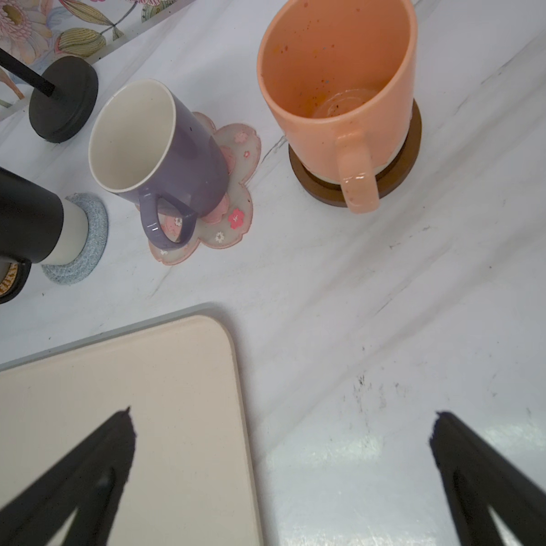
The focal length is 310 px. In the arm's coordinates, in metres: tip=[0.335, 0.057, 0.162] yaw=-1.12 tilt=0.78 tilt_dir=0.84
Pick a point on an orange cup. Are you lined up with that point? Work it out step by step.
Orange cup: pixel (338, 85)
Going straight down, the gripper lands at: (348, 375)
Gap right in the picture ≈ 0.009 m (measured in the arm's xy plane; from this camera angle, the point appears left of the landing spot)
Gap up in the picture ≈ 0.210 m
Picture right, in the arm's axes = (cos(yaw), sin(yaw)) = (cos(-1.12), sin(-1.12)) = (0.436, -0.900)
Picture up, in the arm's axes = (-sin(yaw), cos(yaw)) = (0.900, 0.436)
Move = gap right × picture right + gap up × picture up = 0.009 × (0.436, -0.900) + 0.210 × (0.900, 0.436) = (0.193, 0.083) m
New position = tip + move = (0.335, 0.057) + (0.193, 0.083) = (0.528, 0.140) m
Length of the move = √(0.193² + 0.083²) = 0.210 m
Lined up (within 0.02 m)? 0.210 ≥ 0.02, so no
